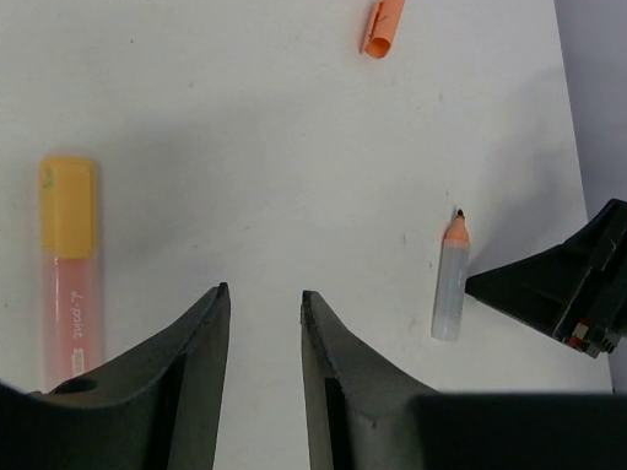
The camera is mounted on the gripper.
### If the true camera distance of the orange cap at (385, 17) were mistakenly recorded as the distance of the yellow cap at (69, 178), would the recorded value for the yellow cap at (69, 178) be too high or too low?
too high

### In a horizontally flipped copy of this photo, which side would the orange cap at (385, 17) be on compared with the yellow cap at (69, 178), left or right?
left

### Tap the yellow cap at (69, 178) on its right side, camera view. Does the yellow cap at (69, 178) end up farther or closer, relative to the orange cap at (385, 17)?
farther

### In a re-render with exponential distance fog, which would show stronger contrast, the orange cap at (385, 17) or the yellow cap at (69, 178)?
the yellow cap

